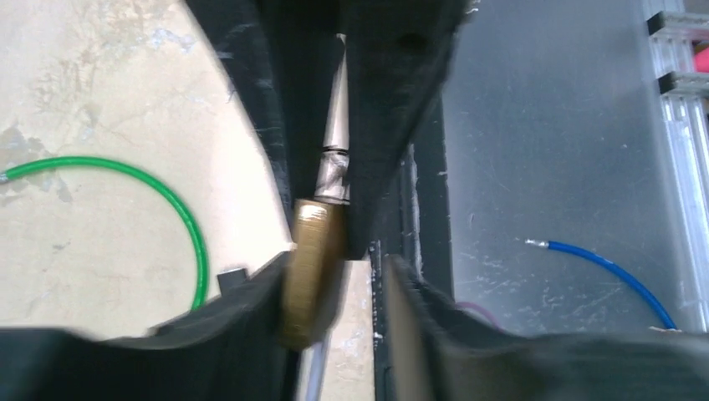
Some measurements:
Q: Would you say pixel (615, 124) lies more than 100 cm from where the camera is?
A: No
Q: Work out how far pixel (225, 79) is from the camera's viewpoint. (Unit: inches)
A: Roughly 19.0 in
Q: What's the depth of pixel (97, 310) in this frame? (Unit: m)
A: Roughly 0.407 m
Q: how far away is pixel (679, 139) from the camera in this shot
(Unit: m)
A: Roughly 0.599 m
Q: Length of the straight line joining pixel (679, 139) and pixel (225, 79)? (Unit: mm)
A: Roughly 732 mm
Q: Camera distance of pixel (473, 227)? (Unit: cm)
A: Roughly 50.1 cm
